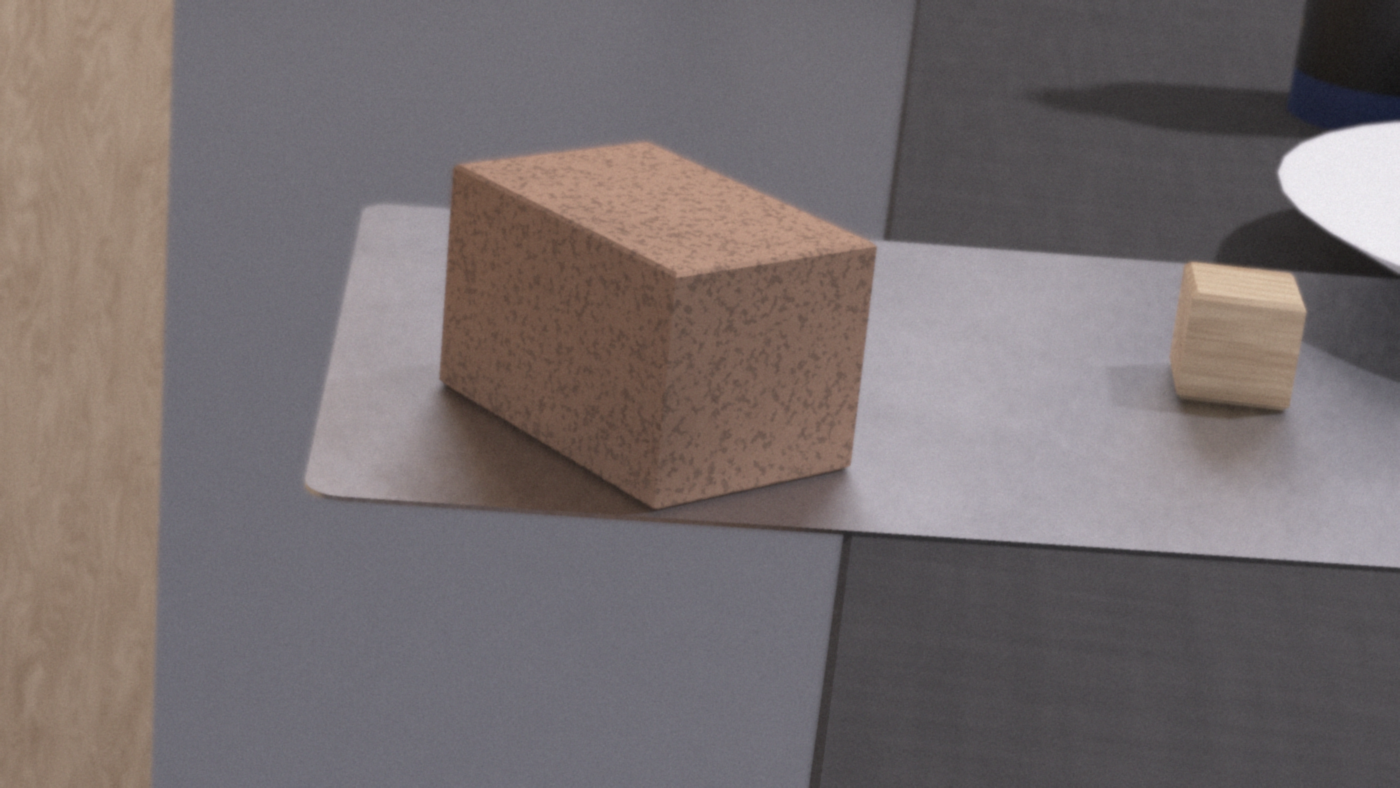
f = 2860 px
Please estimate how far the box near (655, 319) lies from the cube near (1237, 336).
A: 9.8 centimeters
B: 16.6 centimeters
B
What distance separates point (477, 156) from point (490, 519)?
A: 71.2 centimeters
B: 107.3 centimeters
B
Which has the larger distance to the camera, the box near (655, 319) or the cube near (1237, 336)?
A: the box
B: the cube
B
